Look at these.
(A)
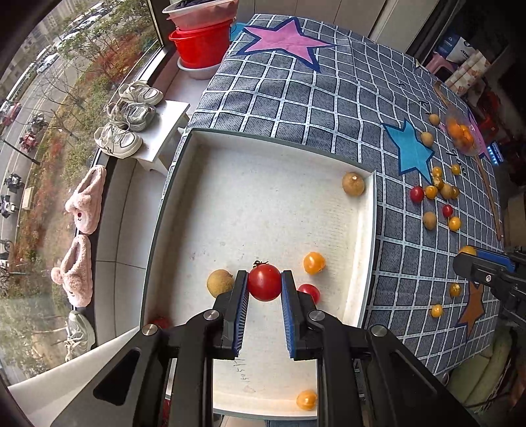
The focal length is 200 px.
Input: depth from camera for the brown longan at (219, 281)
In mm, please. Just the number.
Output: 170
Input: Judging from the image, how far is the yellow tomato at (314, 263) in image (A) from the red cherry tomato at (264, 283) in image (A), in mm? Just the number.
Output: 95
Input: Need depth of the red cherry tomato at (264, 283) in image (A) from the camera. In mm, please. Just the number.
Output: 106
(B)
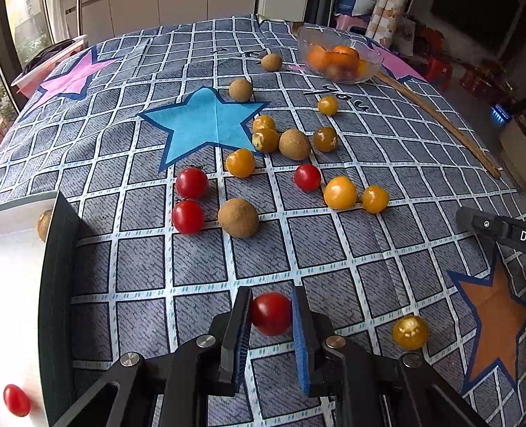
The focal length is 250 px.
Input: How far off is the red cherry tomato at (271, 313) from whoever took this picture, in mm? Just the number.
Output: 105
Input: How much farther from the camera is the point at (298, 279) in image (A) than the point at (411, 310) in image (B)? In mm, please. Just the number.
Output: 60
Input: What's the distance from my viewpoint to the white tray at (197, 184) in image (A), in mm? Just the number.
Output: 211
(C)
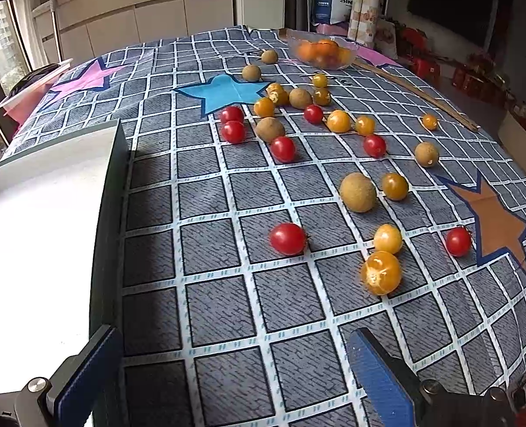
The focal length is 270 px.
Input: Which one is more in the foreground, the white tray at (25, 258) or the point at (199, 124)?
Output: white tray at (25, 258)
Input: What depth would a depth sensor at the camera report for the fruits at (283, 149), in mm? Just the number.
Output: 211
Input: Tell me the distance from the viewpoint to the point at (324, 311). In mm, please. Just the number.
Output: 140
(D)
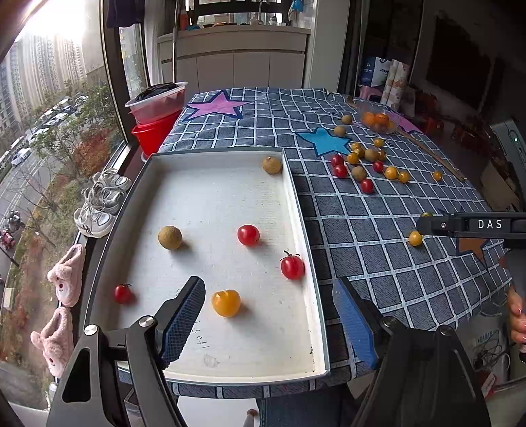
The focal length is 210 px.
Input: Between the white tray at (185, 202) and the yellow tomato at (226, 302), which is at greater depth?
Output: white tray
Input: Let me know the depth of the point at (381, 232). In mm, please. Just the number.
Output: 244
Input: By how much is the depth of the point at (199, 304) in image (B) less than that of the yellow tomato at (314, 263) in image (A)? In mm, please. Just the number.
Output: 53
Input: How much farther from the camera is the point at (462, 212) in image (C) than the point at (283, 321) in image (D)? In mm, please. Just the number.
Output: 36
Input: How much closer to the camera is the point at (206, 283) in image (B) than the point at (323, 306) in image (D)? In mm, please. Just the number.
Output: 38
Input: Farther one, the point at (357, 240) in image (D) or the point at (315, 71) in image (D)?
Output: point at (315, 71) in image (D)
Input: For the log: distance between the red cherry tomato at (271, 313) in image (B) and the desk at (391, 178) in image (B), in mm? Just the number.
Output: 169
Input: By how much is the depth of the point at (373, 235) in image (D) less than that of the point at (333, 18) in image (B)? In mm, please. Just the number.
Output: 1001
